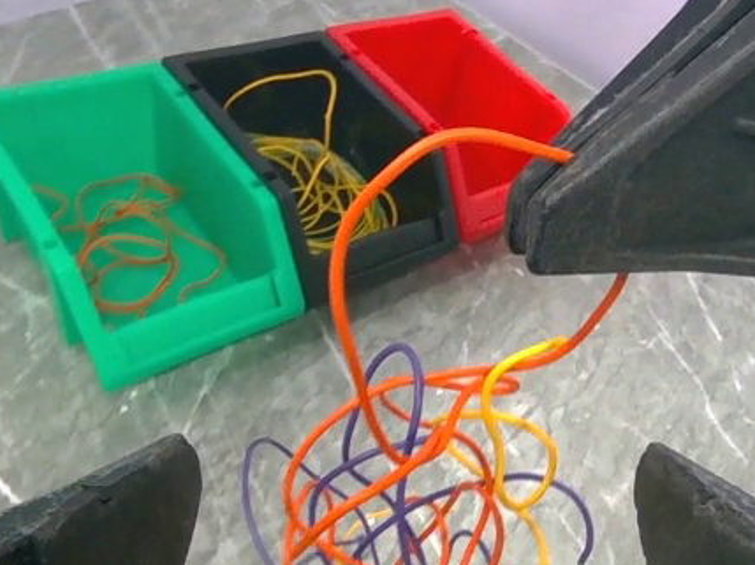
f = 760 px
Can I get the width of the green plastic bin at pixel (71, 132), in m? approximately 0.123 meters
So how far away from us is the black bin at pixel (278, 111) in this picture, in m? approximately 0.538 meters
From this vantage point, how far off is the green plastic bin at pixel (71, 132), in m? approximately 0.455 meters
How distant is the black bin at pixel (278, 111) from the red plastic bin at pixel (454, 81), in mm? approximately 154 millimeters
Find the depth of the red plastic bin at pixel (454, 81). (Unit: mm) approximately 612 millimeters
